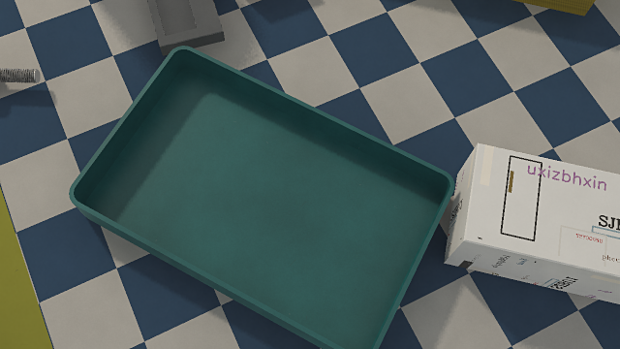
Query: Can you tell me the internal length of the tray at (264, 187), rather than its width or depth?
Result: 0.206 metres
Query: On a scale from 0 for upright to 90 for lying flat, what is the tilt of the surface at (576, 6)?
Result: 0°
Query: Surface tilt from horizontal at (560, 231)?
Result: 0°
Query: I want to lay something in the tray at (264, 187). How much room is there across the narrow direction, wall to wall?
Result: 0.126 metres
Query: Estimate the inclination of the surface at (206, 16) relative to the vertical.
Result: 90°
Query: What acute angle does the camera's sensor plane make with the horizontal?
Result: 22°
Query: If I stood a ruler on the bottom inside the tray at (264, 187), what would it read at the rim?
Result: 0.023 metres
